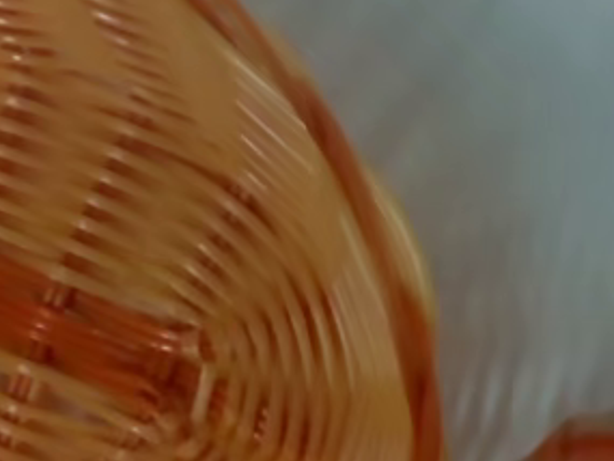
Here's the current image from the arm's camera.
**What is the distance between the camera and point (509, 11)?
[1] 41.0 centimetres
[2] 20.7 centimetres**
2

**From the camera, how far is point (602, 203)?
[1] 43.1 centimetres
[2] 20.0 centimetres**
2

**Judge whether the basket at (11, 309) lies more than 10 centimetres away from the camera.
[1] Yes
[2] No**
1

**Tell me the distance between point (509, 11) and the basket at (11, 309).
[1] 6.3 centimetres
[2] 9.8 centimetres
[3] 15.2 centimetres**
2

